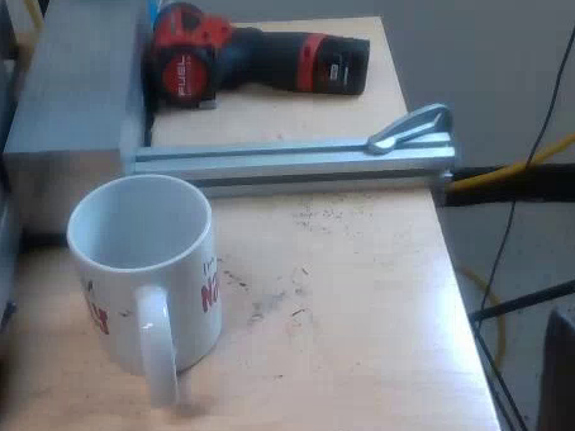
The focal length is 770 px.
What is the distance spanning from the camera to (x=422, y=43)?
1.400 meters

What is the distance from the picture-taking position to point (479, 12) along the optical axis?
1360 mm

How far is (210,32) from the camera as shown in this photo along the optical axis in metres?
0.673

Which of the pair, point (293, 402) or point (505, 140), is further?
point (505, 140)

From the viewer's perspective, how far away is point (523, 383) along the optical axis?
137.7cm

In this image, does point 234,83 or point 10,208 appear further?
point 234,83

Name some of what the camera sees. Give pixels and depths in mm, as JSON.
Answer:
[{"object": "lever rail", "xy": [290, 162], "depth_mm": 578}]

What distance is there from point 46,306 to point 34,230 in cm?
6.1

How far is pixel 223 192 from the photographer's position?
23.06 inches

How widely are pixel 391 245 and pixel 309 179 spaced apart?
85 millimetres

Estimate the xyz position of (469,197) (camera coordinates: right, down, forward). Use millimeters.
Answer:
(404, -41, 1741)

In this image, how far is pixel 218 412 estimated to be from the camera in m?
0.447

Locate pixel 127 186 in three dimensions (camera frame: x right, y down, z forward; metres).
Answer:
(-0.095, -0.017, 0.455)

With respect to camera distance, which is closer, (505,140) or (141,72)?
(141,72)

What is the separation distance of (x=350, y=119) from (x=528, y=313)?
3.144ft

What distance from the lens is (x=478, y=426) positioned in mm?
436

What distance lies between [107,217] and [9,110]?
141 mm

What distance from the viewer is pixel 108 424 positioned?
44.3 centimetres
